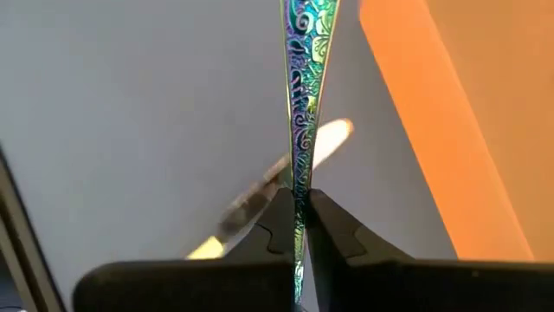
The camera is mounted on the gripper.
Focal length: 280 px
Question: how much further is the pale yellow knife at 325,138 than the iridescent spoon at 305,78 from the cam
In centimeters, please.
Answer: 10.1 cm

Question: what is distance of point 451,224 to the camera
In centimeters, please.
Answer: 18.0 cm

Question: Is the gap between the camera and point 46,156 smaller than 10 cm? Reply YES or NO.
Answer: NO

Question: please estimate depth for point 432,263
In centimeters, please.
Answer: 3.6 cm

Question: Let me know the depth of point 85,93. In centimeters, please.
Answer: 18.6 cm

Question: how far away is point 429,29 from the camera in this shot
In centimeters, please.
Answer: 17.3 cm

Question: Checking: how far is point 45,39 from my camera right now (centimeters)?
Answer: 18.5 cm

